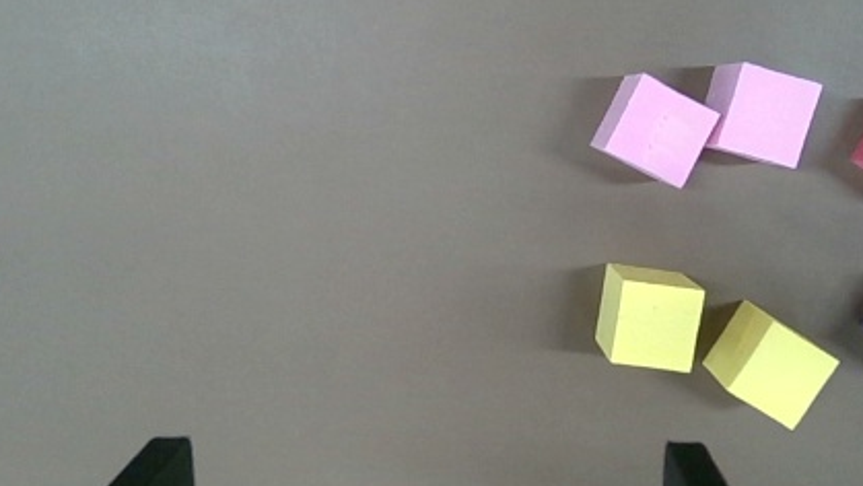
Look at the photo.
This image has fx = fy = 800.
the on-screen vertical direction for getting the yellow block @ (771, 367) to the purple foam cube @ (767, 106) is up
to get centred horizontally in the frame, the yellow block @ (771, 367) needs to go left.
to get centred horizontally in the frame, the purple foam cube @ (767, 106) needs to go left.
